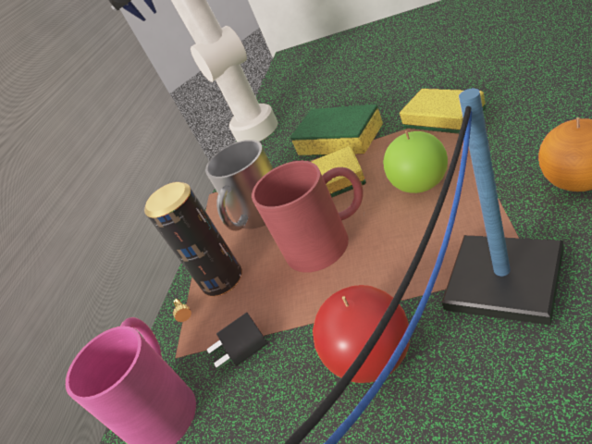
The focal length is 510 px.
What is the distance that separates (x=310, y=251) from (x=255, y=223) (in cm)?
13.5

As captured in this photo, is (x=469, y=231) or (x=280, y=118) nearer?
(x=469, y=231)

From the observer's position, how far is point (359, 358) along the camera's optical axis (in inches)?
8.77

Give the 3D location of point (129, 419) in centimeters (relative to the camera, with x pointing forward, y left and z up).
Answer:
(42.7, 14.0, -16.5)

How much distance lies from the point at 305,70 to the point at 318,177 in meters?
0.518

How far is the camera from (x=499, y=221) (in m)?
0.408

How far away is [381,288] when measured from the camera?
50.7cm

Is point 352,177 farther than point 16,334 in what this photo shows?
No

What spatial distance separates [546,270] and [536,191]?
12.1 centimetres

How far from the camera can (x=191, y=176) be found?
1.283 m

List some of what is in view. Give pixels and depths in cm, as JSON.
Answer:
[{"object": "bolt", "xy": [181, 311], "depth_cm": 57.0}, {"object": "mug", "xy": [139, 394], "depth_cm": 42.2}, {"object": "plug", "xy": [239, 341], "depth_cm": 49.6}]

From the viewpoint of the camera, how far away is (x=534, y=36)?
2.471 ft

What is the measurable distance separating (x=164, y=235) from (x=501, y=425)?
0.353m

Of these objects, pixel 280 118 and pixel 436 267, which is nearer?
pixel 436 267

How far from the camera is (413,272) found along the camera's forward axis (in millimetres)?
268

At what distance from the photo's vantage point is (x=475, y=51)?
0.785m

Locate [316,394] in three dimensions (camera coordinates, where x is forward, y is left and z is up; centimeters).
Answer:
(44.6, -1.8, -15.0)

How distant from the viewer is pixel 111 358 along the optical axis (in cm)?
47.4
